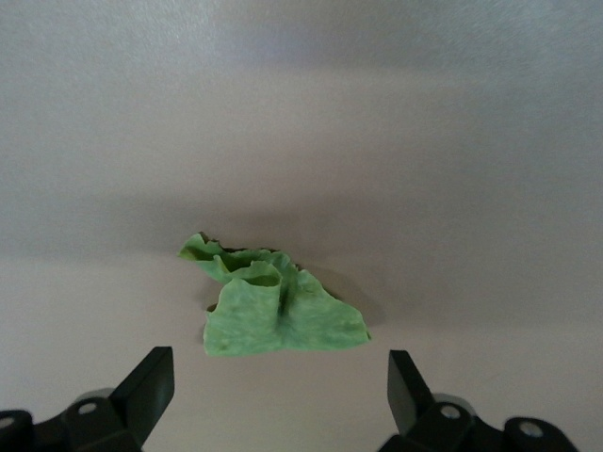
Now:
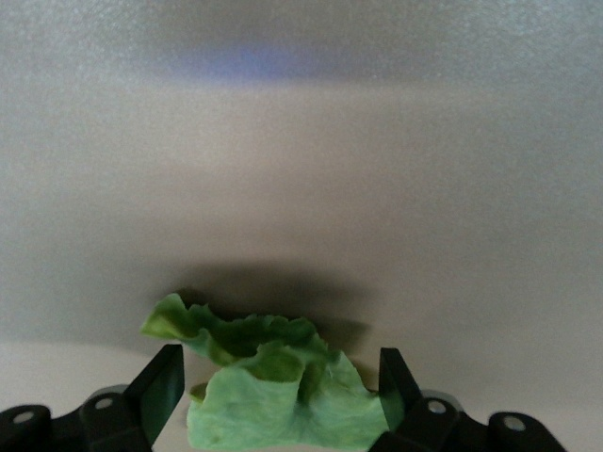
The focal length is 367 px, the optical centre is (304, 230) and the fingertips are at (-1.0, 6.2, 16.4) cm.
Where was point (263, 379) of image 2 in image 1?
[255, 284]
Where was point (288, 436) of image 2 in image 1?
[274, 338]
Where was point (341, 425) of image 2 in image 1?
[310, 328]
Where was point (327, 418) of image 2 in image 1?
[300, 321]
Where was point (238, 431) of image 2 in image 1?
[239, 339]
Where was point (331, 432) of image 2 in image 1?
[303, 335]
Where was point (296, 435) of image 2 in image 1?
[279, 338]
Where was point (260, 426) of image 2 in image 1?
[254, 324]
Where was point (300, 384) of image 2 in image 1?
[280, 294]
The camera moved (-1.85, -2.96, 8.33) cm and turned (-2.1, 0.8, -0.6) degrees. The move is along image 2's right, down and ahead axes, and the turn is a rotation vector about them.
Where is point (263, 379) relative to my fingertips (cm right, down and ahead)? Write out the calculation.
In image 1: (255, 284)
Lens distortion: small
Corrected for the turn = (255, 284) rotated by (2.1, -0.8, 0.6) degrees = (250, 270)
Disparity in y = 270 − 379 = -109 px
Pixels from centre = 270 − 230 = 40 px
Depth = (focal length × move down − pixels from centre × move ahead) / disparity = (367 × (-2.96) − 40 × 8.33) / (-109) = (-1086.32 − 333.2) / (-109) = -1419.52 / (-109) = 13.0 cm
Right of the camera = (x − centre x) × depth / focal length = (263 − 304) × 13.0 / 367 = -1.5 cm
Down from the camera = (y − centre y) × depth / focal length = (379 − 230) × 13.0 / 367 = 5.3 cm
From the fingertips = (right, down, depth) − fingertips = (-1.5, 5.3, 13.0) − (-1.0, 6.2, 16.4) = (-0.5, -0.9, -3.4) cm
Is that point where the fingertips would close? maybe
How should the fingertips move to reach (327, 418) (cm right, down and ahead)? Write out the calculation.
In image 1: (300, 321)
Lens distortion: small
Corrected for the turn = (300, 321) rotated by (2.1, -0.8, 0.6) degrees = (294, 307)
Disparity in y = 307 − 418 = -111 px
Pixels from centre = 307 − 230 = 77 px
Depth = (focal length × move down − pixels from centre × move ahead) / disparity = (367 × (-2.96) − 77 × 8.33) / (-111) = (-1086.32 − 641.41) / (-111) = -1727.73 / (-111) = 15.6 cm
Right of the camera = (x − centre x) × depth / focal length = (327 − 304) × 15.6 / 367 = 1.0 cm
Down from the camera = (y − centre y) × depth / focal length = (418 − 230) × 15.6 / 367 = 8.0 cm
From the fingertips = (right, down, depth) − fingertips = (1.0, 8.0, 15.6) − (-1.0, 6.2, 16.4) = (2.0, 1.8, -0.8) cm
Is that point where the fingertips would close? no
